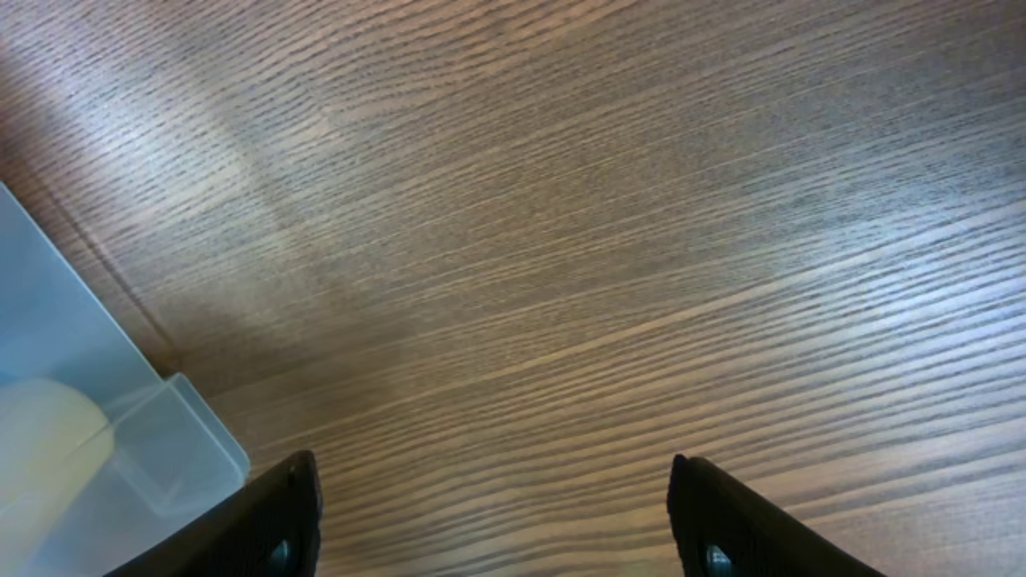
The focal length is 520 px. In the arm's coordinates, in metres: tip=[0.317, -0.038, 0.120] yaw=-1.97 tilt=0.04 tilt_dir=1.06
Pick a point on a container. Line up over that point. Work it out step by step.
Container: at (80, 377)
Where the gripper would land: (524, 241)
Error right in the image ≈ -0.216 m
Error up in the image ≈ -0.073 m
Image right, in the arm's axes = (cos(yaw), sin(yaw)) = (cos(-1.97), sin(-1.97)) = (-0.389, -0.921)
Image up, in the arm's axes = (-sin(yaw), cos(yaw)) = (0.921, -0.389)
Move = error right × image right + error up × image up = -0.216 × (-0.389, -0.921) + (-0.073) × (0.921, -0.389) = (0.017, 0.227) m
Target = tip + move = (0.317, -0.038) + (0.017, 0.227) = (0.334, 0.189) m
Distance to move = √(0.017² + 0.227²) = 0.228 m
Already lined up (within 0.02 m)? 0.228 ≥ 0.02, so no
